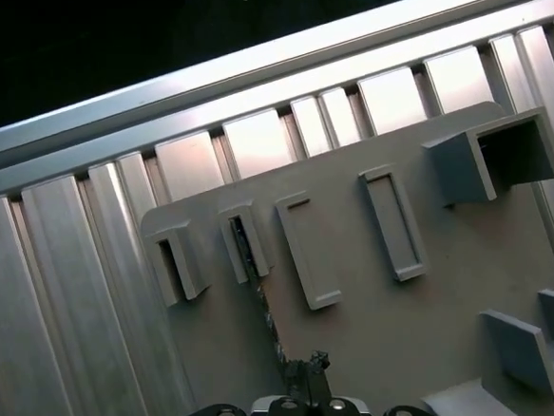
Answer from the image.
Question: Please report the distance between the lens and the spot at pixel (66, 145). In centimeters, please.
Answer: Maybe 21 cm.

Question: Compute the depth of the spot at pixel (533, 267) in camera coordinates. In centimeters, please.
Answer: It's roughly 20 cm from the lens.

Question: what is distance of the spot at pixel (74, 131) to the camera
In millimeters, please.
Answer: Estimated at 205 mm.

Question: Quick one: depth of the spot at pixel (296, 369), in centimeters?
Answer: Estimated at 17 cm.

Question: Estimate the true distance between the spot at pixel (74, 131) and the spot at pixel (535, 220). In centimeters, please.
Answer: Looks like 26 cm.

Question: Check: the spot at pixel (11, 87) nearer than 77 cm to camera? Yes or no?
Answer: no

